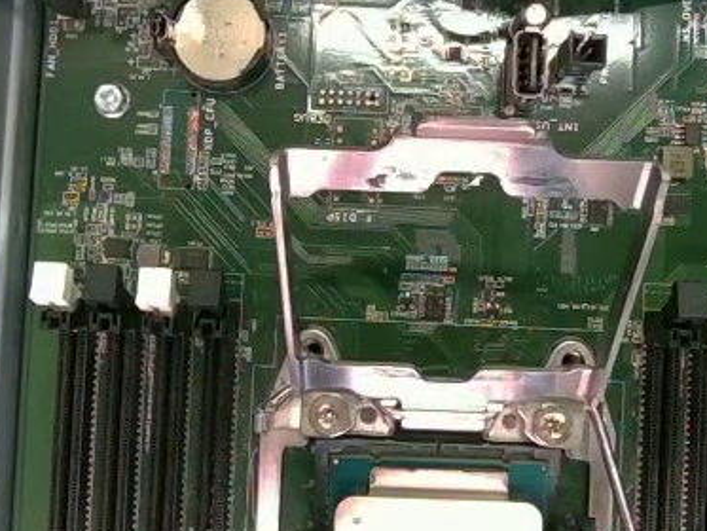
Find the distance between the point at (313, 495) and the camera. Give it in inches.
About 6.4 inches.

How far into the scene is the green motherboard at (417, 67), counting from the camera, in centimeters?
About 16.4 centimeters.

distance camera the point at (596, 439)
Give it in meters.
About 0.158 meters.

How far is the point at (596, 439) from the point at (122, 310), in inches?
About 4.1 inches.

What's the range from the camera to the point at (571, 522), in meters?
About 0.152 meters.

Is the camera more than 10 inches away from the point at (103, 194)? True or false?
False.

